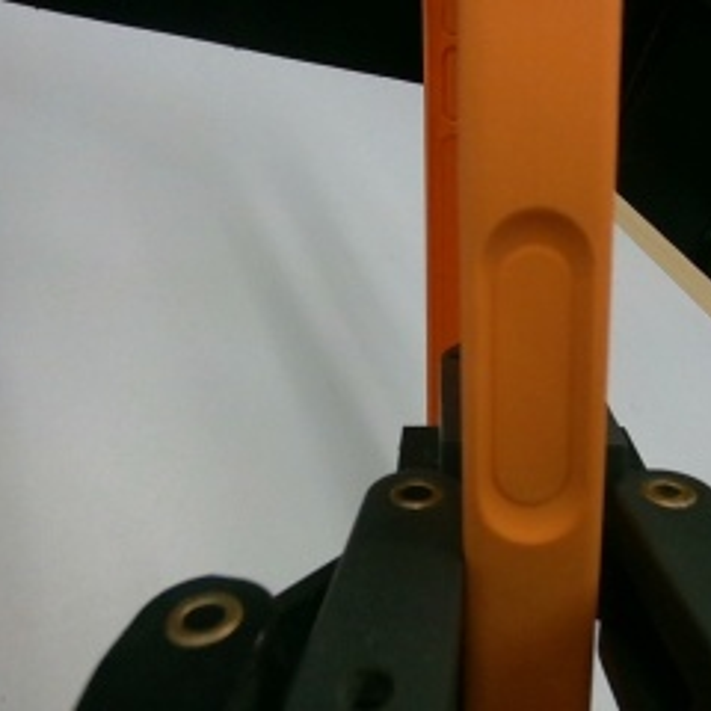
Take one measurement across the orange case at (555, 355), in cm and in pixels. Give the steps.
Physical size ≈ 1.3 cm
Edges: (463, 355), (605, 355)
Apparent size = 605 - 463 = 142 px
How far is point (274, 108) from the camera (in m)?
0.43
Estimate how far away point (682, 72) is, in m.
1.42
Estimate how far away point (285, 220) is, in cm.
34.0
